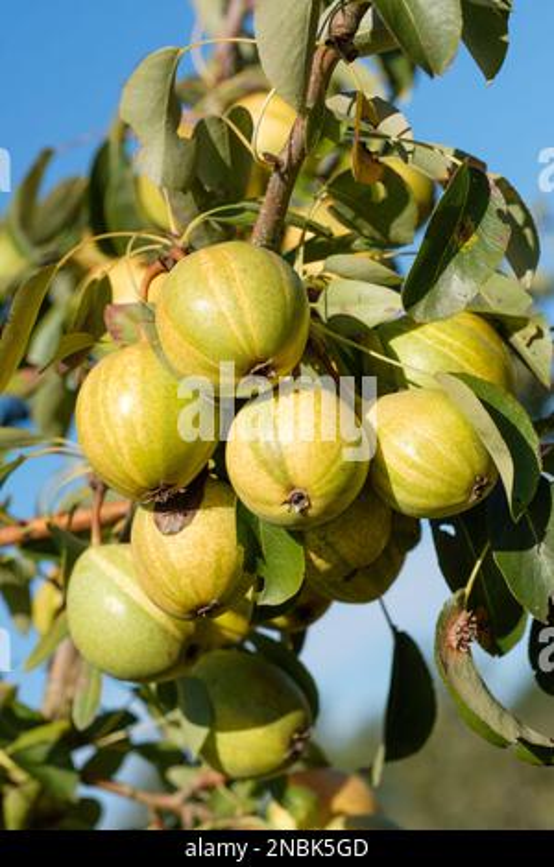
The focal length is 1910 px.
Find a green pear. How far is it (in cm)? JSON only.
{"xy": [192, 554], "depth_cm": 77.6}
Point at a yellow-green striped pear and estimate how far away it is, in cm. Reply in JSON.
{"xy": [139, 425], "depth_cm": 75.2}
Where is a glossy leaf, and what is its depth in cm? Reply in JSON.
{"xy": [458, 248], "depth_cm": 76.4}
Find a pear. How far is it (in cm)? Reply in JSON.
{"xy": [122, 618], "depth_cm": 85.0}
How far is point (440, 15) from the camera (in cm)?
71.5
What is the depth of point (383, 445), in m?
0.76
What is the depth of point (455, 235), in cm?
76.2
